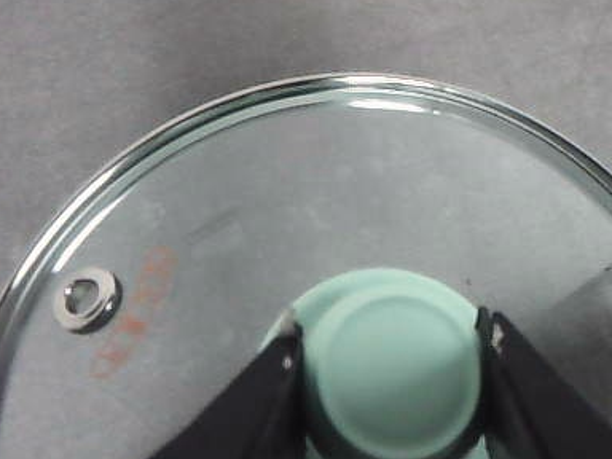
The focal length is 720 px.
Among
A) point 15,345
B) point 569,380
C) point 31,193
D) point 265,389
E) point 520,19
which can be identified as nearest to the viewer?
point 265,389

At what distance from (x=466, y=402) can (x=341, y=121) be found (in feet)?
0.311

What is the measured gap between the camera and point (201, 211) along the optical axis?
0.176 m

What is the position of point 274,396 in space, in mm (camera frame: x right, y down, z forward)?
(-4, 22, 98)

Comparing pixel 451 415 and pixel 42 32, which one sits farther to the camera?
pixel 42 32

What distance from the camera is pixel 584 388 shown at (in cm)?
27.7

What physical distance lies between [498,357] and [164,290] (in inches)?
3.57

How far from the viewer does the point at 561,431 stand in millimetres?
84

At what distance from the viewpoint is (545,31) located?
16.32 inches

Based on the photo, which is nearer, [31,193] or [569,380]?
[569,380]

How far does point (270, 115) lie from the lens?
0.182 meters

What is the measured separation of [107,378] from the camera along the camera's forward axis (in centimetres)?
16.8

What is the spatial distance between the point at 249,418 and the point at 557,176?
0.116 m

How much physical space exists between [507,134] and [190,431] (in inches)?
4.75

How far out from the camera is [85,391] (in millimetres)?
167

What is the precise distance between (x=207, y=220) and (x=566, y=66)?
0.305 meters

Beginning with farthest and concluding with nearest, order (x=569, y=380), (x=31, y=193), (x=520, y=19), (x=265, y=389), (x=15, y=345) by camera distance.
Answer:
(x=520, y=19), (x=31, y=193), (x=569, y=380), (x=15, y=345), (x=265, y=389)

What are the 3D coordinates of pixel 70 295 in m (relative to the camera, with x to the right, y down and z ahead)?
(-0.051, 0.014, 0.170)

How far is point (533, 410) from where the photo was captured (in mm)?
88

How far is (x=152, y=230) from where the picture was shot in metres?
0.174

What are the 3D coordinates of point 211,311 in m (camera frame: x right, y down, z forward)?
(-0.021, 0.019, 0.171)

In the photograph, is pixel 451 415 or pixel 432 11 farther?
pixel 432 11
